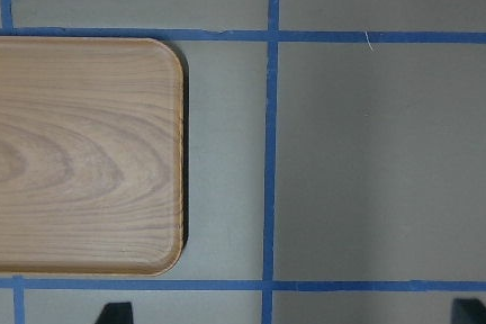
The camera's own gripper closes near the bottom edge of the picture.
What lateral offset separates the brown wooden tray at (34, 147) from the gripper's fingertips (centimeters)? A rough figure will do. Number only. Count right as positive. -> -22
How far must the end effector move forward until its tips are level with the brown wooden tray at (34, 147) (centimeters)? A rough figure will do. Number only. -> 33
